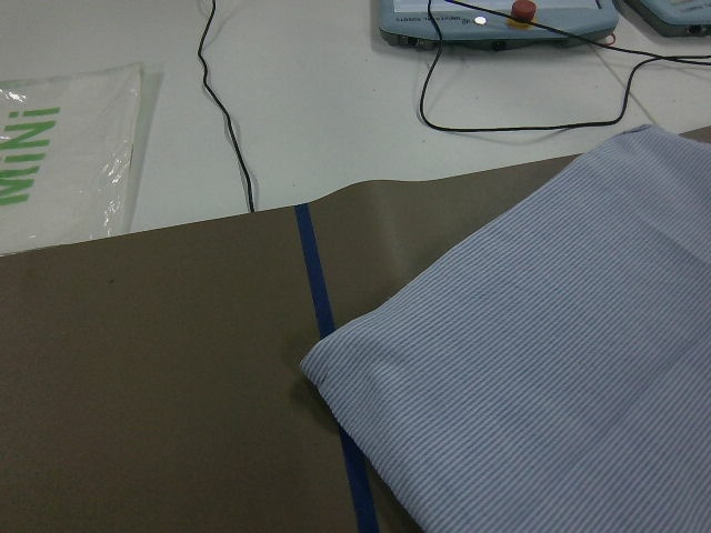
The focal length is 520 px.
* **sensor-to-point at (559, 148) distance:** 22in.
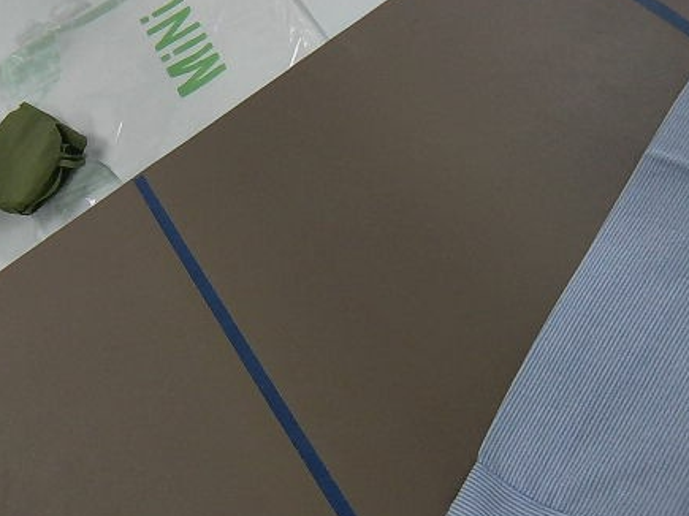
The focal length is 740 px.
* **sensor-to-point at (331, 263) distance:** 21in.
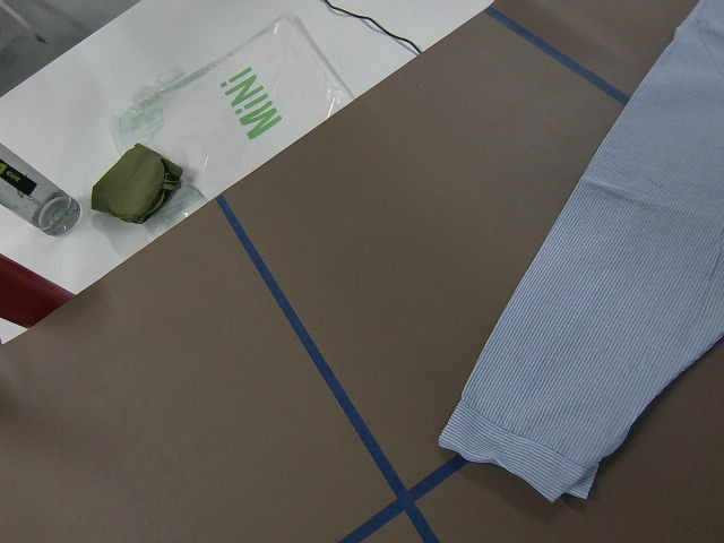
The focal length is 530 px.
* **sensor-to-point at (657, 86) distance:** 21in.
